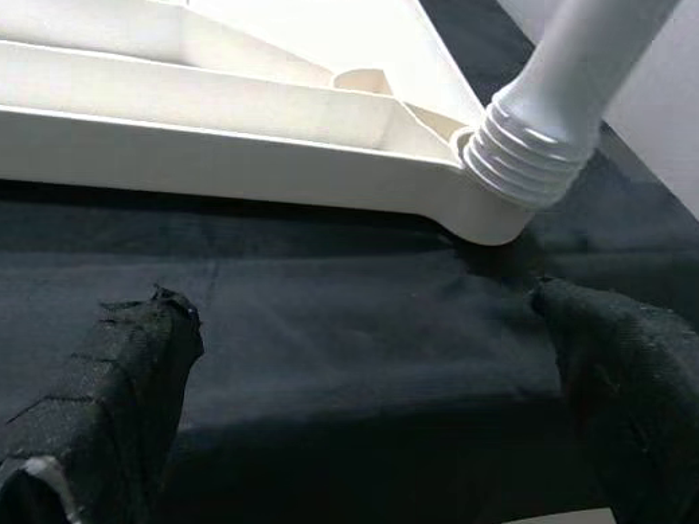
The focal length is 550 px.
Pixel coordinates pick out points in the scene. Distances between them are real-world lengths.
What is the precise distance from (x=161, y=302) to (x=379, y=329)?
16.0 cm

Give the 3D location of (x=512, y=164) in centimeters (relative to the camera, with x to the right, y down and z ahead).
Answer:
(7.6, -4.6, 25.7)

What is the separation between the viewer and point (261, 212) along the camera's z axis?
0.871ft

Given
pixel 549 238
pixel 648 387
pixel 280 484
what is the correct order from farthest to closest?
pixel 549 238 → pixel 280 484 → pixel 648 387

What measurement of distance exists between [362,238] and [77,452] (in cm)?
21.8

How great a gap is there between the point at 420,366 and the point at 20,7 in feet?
0.903

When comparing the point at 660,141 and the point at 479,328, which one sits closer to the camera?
the point at 479,328

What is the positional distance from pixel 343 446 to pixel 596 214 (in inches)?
9.20

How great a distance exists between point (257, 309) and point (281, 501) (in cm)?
7.7

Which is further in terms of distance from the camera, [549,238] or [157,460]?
[549,238]

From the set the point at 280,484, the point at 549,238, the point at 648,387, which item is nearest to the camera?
the point at 648,387

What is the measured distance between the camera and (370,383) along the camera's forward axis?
220mm

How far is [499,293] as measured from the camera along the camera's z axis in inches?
10.73

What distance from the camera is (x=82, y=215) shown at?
237mm

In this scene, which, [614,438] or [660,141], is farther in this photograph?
[660,141]

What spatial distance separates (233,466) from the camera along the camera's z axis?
198mm

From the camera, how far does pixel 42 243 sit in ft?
0.734

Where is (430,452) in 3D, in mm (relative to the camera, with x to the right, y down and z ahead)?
(33, 78, 224)

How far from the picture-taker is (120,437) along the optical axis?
0.223ft

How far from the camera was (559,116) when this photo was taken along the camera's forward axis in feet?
0.790

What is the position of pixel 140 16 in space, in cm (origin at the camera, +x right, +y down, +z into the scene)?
(-11.7, -13.7, 29.7)

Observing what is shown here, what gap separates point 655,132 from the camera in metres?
0.449

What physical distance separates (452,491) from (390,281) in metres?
0.096
